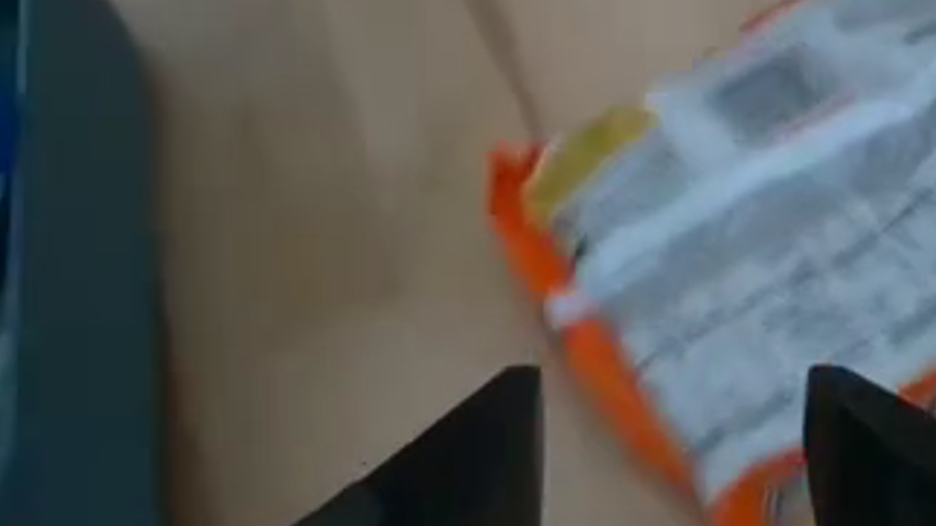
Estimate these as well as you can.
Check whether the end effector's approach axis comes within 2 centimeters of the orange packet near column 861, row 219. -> Nope.
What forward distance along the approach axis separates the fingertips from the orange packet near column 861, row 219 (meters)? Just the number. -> 0.097
